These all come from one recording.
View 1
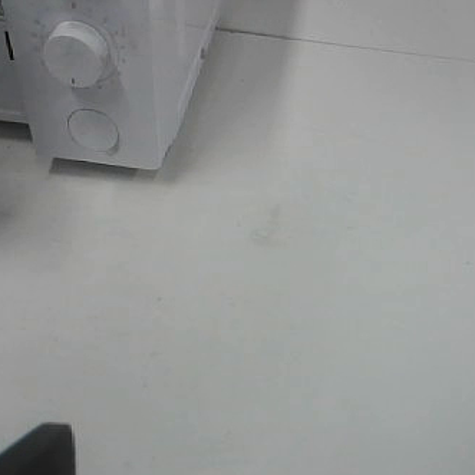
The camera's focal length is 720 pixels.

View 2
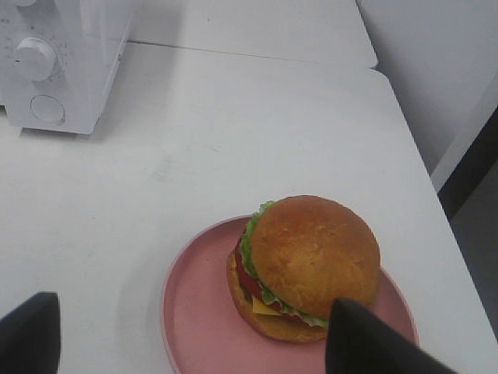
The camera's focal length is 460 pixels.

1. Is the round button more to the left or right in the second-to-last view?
Left.
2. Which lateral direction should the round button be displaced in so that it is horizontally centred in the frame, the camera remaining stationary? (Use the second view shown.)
Right.
